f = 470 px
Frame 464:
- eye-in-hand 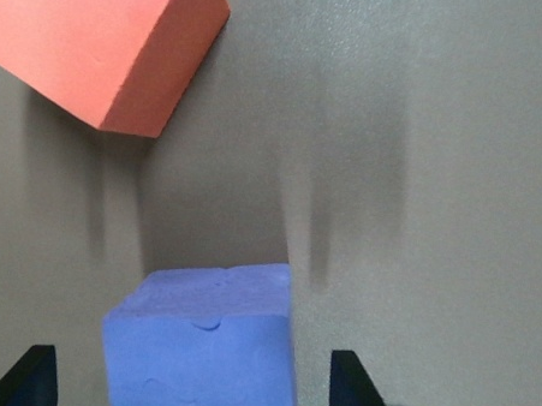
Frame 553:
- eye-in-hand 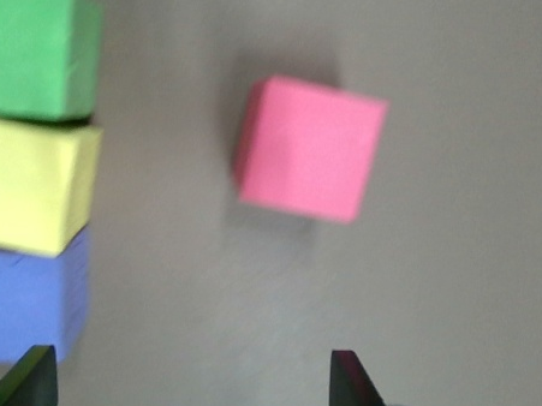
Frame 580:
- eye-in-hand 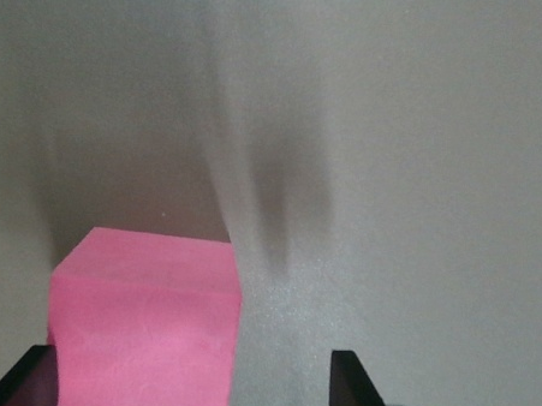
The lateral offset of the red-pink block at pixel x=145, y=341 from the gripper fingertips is 1.4 cm left.
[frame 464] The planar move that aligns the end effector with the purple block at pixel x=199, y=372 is 0.3 cm right and 1.0 cm up.
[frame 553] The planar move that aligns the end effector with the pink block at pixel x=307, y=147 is 5.0 cm right and 8.1 cm up.
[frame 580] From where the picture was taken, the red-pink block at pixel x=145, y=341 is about 14.4 cm away.
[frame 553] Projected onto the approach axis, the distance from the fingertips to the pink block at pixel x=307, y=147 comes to 6.7 cm.
